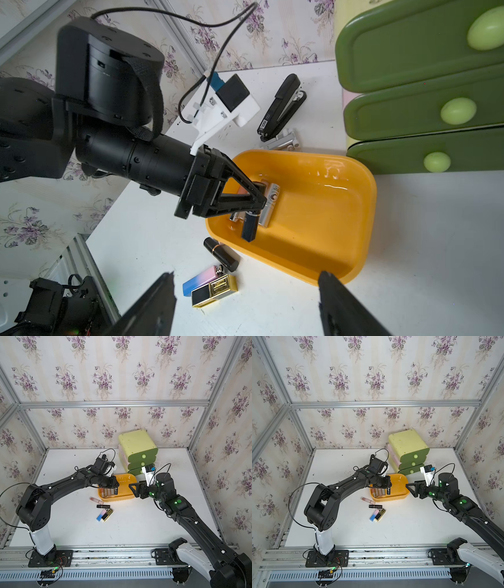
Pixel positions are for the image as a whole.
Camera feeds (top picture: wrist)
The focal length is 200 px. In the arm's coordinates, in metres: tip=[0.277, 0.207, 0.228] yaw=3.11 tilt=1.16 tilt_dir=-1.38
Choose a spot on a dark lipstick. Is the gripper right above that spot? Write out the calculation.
Dark lipstick: at (249, 228)
Where the gripper would land: (320, 312)
Gap right in the image: about -0.061 m
Gap up in the image: about 0.085 m
Image right, in the arm's axes = (cos(yaw), sin(yaw)) = (cos(3.11), sin(3.11)) = (-1.000, 0.032)
Image up, in the arm's axes = (-sin(yaw), cos(yaw)) = (-0.032, -1.000)
Move = gap right * image right + gap up * image up = -0.061 * (-1.000, 0.032) + 0.085 * (-0.032, -1.000) = (0.058, -0.087) m
Target = tip + move = (0.277, 0.207) + (0.058, -0.087) = (0.335, 0.120) m
Length of the move = sqrt(0.058^2 + (-0.087)^2) = 0.105 m
Lined up (within 0.02 m)? 0.105 >= 0.02, so no
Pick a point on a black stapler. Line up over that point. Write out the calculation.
Black stapler: at (281, 106)
Where the gripper would land: (320, 312)
Gap right in the image: about 0.001 m
Gap up in the image: about 0.352 m
Image right, in the arm's axes = (cos(yaw), sin(yaw)) = (cos(3.11), sin(3.11)) = (-1.000, 0.032)
Image up, in the arm's axes = (-sin(yaw), cos(yaw)) = (-0.032, -1.000)
Move = gap right * image right + gap up * image up = 0.001 * (-1.000, 0.032) + 0.352 * (-0.032, -1.000) = (-0.012, -0.352) m
Target = tip + move = (0.277, 0.207) + (-0.012, -0.352) = (0.265, -0.145) m
Length of the move = sqrt((-0.012)^2 + (-0.352)^2) = 0.352 m
Lined up already (within 0.02 m)? 0.352 >= 0.02, so no
